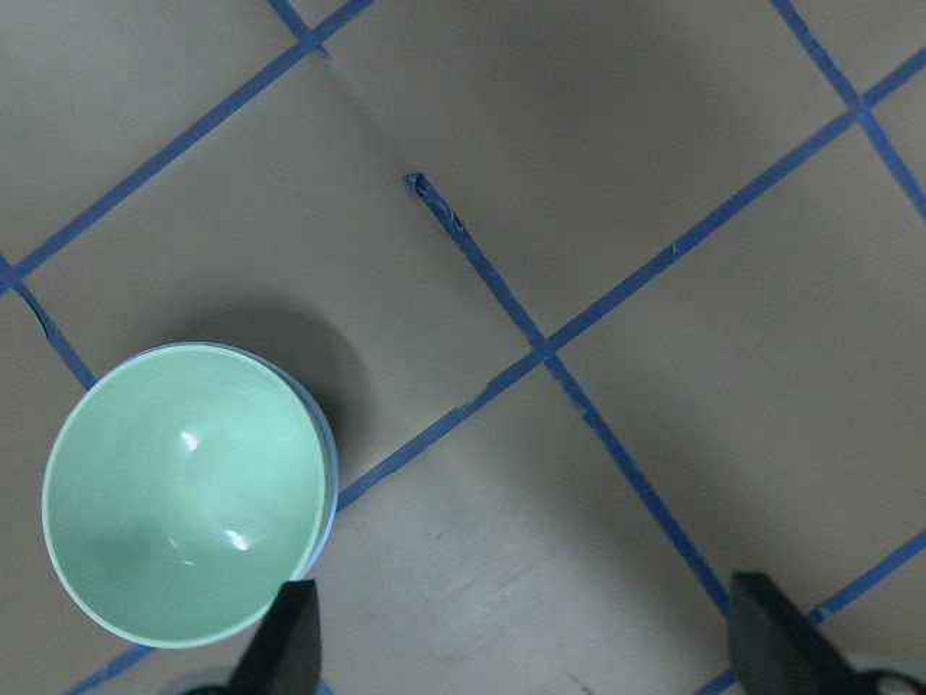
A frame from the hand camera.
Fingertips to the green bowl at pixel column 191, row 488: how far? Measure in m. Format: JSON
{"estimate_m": 0.314}
